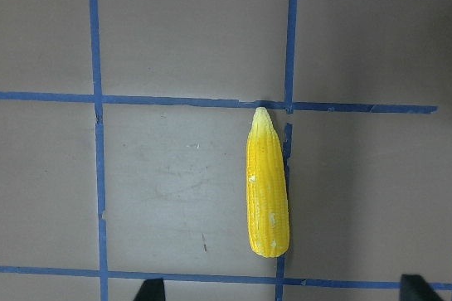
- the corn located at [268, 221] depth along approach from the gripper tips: 28.9 cm
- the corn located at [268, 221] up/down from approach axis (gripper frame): 6.1 cm down
